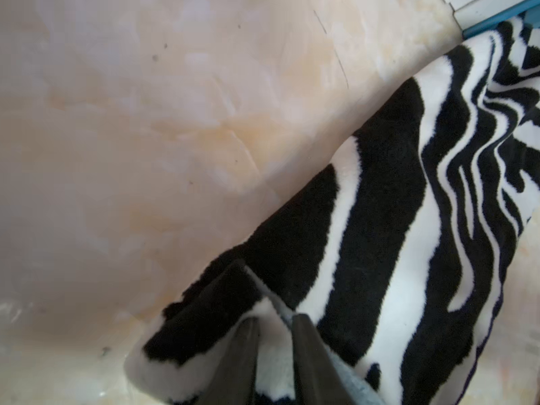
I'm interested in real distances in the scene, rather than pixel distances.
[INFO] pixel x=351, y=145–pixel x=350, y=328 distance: 0.10 m
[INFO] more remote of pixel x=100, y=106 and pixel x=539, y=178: pixel x=539, y=178
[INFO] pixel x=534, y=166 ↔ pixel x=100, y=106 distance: 0.42 m
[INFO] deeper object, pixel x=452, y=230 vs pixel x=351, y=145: pixel x=452, y=230
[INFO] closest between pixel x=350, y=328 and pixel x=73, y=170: pixel x=73, y=170
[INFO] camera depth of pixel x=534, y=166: 0.26 m
